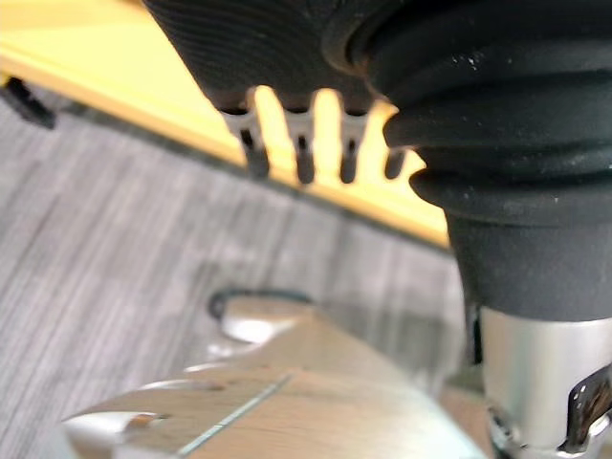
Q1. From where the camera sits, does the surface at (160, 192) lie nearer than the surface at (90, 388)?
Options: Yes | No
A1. No

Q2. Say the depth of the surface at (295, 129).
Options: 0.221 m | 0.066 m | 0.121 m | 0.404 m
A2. 0.121 m

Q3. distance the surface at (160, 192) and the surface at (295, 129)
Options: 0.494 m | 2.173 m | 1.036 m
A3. 0.494 m

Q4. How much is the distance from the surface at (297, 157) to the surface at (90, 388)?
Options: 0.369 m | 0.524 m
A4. 0.524 m

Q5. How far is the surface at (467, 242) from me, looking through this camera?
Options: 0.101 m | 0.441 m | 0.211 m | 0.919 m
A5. 0.101 m

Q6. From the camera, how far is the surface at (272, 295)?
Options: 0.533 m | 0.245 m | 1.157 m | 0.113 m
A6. 0.533 m

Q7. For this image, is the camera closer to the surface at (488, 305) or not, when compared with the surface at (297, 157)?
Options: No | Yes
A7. Yes

